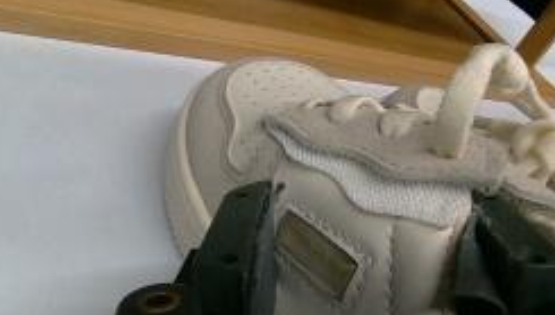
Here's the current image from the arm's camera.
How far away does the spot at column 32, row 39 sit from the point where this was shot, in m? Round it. Around 0.19 m.
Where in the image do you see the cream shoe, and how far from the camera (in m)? column 383, row 302, 0.08 m
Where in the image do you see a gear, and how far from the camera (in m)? Not in the image.
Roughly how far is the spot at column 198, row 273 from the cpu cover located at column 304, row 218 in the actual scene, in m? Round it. Not found.
